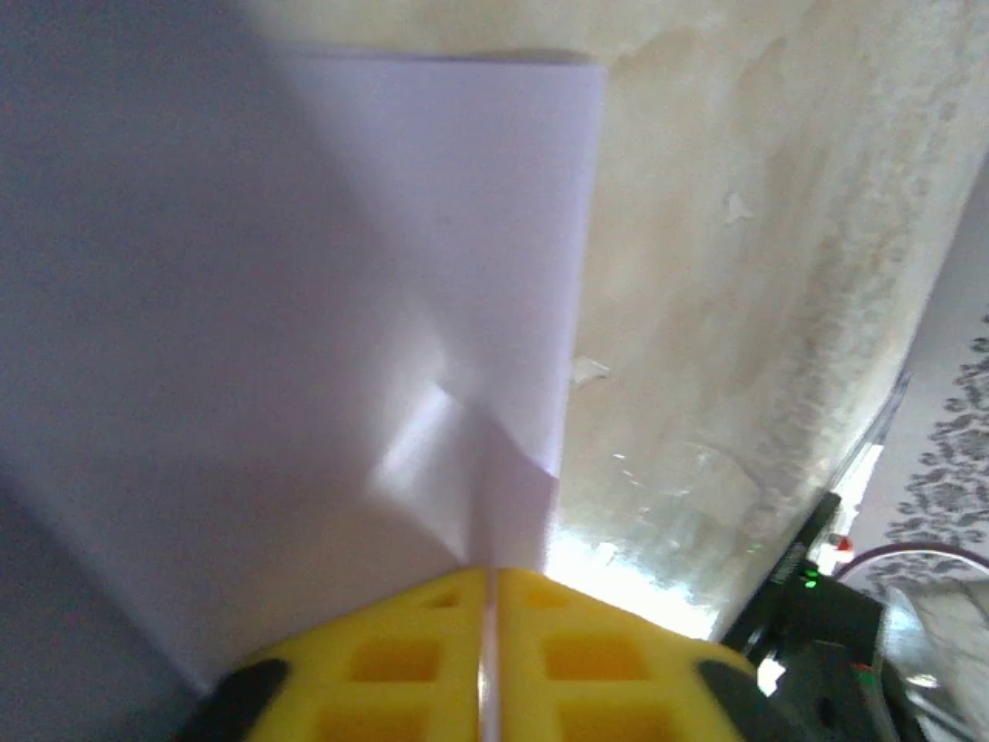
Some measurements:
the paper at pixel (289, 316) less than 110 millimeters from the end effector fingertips yes
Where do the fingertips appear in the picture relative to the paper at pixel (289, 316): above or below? below
